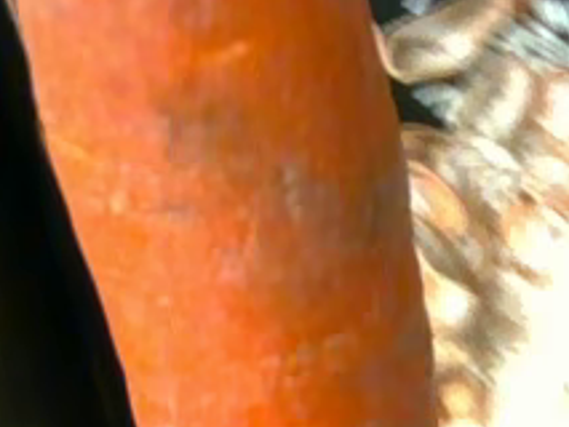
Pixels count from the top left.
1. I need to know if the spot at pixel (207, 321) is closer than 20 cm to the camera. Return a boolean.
True
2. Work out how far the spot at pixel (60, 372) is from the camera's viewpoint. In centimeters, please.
About 16.8 cm.
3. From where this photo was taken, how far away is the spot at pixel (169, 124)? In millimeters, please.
About 67 mm.
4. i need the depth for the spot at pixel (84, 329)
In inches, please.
About 6.8 in.
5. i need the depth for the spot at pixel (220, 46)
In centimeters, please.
About 6.7 cm.
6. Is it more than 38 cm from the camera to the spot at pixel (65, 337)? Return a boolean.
False
